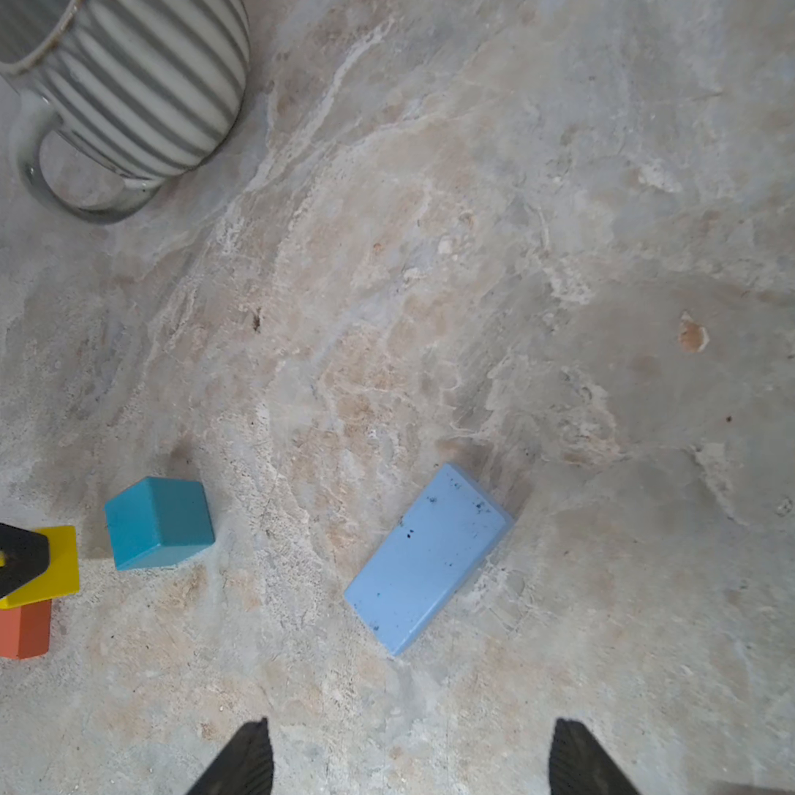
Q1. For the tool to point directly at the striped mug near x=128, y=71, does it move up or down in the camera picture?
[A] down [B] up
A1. [B] up

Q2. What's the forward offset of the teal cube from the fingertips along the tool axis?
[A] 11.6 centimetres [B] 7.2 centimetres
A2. [A] 11.6 centimetres

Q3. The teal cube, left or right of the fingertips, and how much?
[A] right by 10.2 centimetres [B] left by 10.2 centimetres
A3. [B] left by 10.2 centimetres

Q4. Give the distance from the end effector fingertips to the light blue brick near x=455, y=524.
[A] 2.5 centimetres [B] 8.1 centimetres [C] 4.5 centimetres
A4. [B] 8.1 centimetres

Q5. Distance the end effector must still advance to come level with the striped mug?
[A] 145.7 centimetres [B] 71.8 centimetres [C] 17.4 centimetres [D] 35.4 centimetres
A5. [C] 17.4 centimetres

